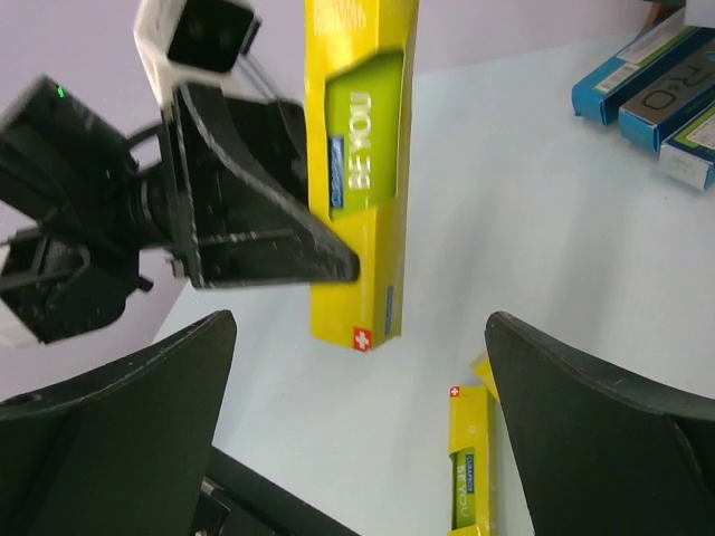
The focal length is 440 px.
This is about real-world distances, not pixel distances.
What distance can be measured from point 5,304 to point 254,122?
7.53 inches

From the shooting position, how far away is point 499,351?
0.134 m

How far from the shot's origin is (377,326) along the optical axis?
184 mm

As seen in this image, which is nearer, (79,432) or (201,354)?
(79,432)

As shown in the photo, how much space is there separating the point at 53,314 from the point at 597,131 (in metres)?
0.575

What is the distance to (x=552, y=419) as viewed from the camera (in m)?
0.097

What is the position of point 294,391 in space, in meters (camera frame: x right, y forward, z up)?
(-0.089, 0.567, -0.157)

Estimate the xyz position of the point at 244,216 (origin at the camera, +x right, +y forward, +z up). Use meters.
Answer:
(-0.055, 0.203, 0.025)

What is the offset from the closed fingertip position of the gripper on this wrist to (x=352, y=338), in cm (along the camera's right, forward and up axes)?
(-0.3, 3.8, -1.2)

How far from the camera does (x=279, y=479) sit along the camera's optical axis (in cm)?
51.2

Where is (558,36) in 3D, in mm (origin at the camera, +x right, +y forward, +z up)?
(278, 614, 333)

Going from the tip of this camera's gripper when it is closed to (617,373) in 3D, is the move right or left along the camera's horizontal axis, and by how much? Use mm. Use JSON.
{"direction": "right", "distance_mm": 54}

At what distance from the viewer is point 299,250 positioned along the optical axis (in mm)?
189

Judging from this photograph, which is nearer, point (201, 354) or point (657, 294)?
point (201, 354)

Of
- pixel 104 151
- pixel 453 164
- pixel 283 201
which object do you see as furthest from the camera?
pixel 453 164

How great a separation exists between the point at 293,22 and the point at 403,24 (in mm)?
721

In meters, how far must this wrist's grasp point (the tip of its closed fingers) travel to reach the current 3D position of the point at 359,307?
0.033

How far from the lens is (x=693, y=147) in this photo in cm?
38.8

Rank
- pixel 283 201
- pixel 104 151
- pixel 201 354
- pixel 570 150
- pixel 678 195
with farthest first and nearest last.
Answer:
pixel 570 150 > pixel 678 195 > pixel 104 151 > pixel 283 201 > pixel 201 354

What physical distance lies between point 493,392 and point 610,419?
348mm

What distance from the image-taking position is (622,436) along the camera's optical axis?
0.232 feet

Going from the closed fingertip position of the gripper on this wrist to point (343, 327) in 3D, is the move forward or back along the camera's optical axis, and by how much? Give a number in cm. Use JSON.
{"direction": "forward", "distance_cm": 4.0}

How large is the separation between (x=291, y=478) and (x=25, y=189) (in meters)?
0.404

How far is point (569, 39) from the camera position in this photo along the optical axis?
2.012ft

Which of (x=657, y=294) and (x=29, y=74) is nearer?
(x=657, y=294)

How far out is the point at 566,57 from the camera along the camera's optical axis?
61.0 cm

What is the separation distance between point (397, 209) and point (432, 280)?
1.201 ft
